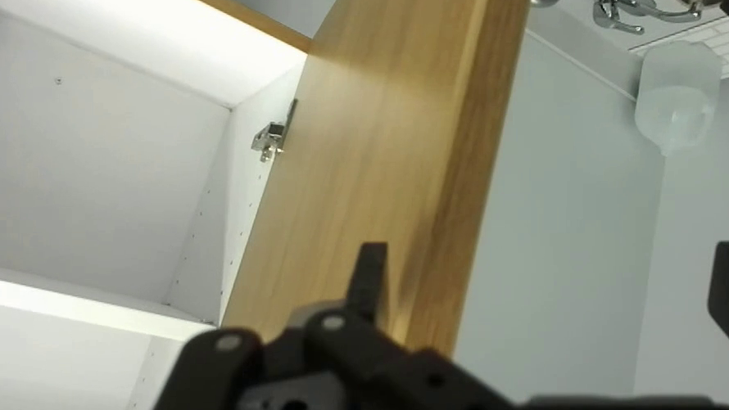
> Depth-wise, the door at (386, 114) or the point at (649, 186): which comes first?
the door at (386, 114)
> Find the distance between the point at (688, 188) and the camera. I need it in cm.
136.0 cm
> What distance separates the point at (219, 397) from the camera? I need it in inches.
3.9 in
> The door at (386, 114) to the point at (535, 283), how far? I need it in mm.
1061 mm
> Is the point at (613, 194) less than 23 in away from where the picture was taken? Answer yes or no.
no
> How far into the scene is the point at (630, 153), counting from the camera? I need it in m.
1.375 m
